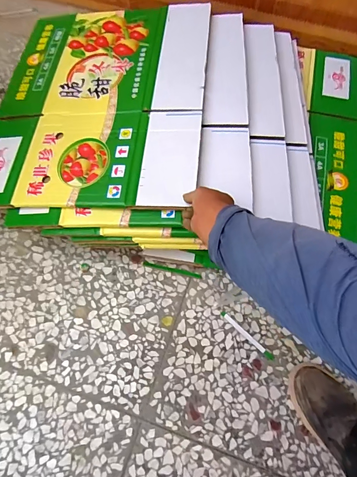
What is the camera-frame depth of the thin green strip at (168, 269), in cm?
71.3
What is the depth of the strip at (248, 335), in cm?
65.1
